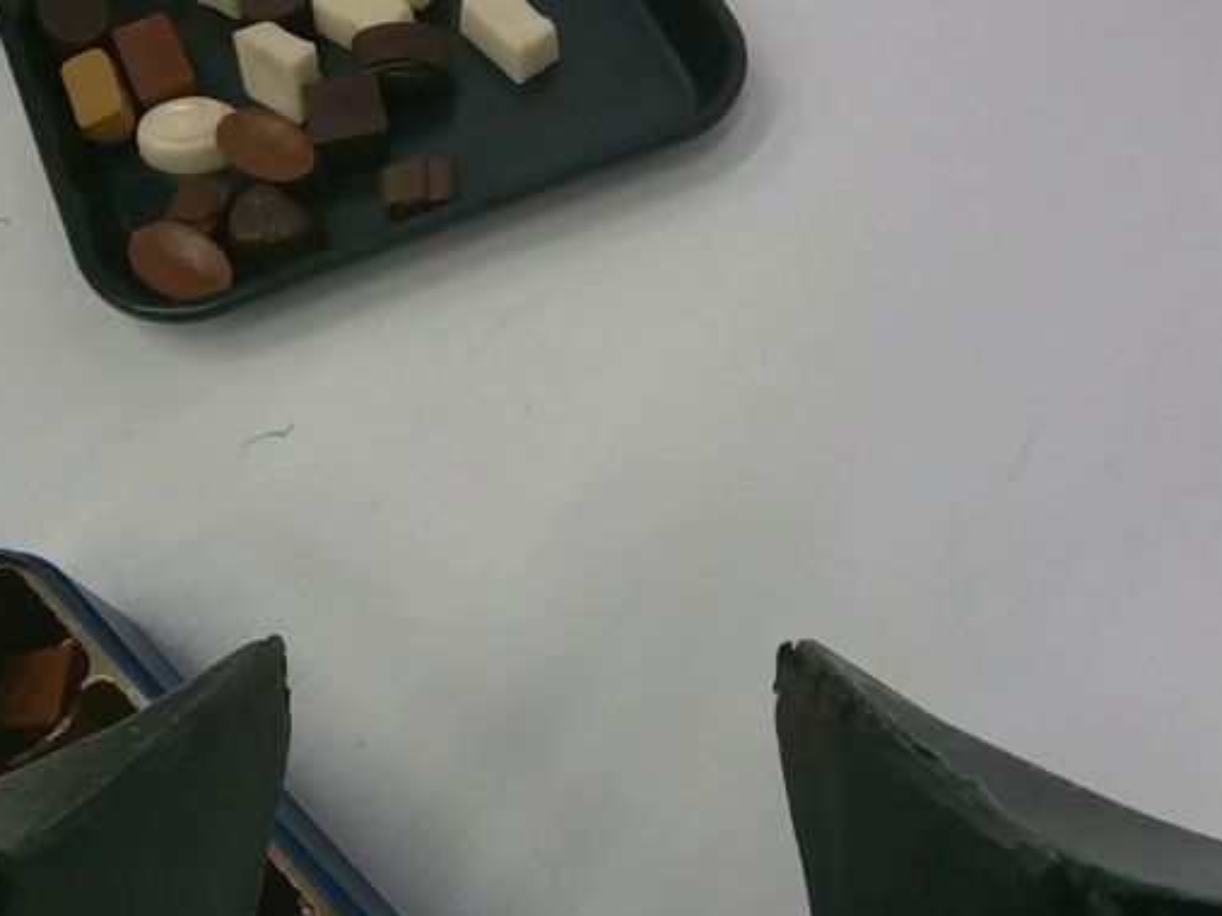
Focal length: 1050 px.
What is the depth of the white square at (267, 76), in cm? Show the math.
Actual size ≈ 2.7 cm
Edges: (255, 103), (288, 33)
Size in the image = sqrt((288 - 255)^2 + (103 - 33)^2) = 77 px
Distance from the camera = focal length * actual size / size in the image = 1050 * 2.7 / 77 = 36.8 cm
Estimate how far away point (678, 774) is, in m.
0.300
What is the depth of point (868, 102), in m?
0.384
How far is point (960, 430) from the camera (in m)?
0.337
